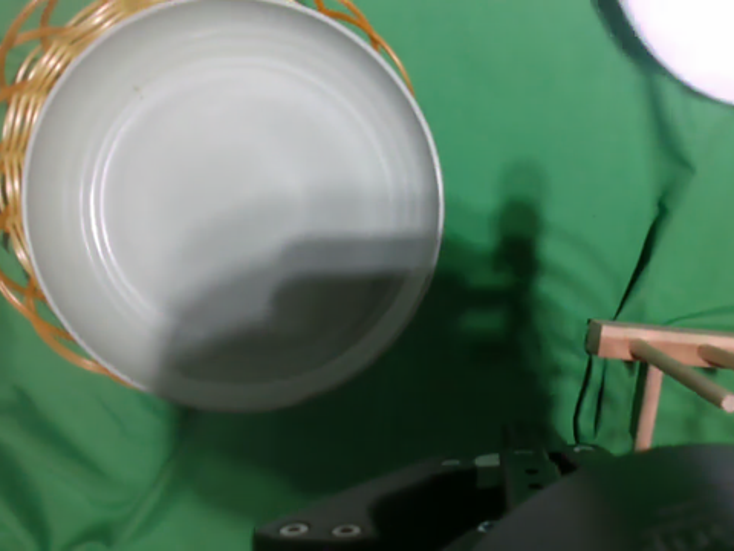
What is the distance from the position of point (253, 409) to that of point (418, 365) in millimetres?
101

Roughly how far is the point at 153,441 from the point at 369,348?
0.464 ft

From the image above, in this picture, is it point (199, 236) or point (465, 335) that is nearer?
point (199, 236)

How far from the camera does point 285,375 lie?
362mm

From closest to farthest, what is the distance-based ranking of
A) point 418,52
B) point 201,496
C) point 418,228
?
point 418,228 < point 418,52 < point 201,496

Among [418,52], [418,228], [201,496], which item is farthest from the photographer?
[201,496]

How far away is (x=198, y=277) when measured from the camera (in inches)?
14.63

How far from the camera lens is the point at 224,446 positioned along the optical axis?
40.0 centimetres

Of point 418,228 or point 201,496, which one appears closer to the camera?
point 418,228

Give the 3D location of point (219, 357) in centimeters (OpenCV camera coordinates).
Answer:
(-7.7, 4.3, 36.7)

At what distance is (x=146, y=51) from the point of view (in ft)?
1.123

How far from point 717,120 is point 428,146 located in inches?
7.24

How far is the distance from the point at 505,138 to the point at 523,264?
7.2 cm

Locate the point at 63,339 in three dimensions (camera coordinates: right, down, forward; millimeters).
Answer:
(-152, 32, 359)

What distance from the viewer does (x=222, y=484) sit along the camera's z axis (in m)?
0.403

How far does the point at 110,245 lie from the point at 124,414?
0.320 feet

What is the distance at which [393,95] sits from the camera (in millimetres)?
335

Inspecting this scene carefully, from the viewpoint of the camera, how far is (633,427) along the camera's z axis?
407 millimetres

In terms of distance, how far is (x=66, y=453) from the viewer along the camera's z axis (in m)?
0.394

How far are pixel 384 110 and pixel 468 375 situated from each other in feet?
0.526

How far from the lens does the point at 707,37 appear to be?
0.372 m

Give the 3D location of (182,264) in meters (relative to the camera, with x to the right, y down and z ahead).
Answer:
(-0.096, -0.006, 0.370)
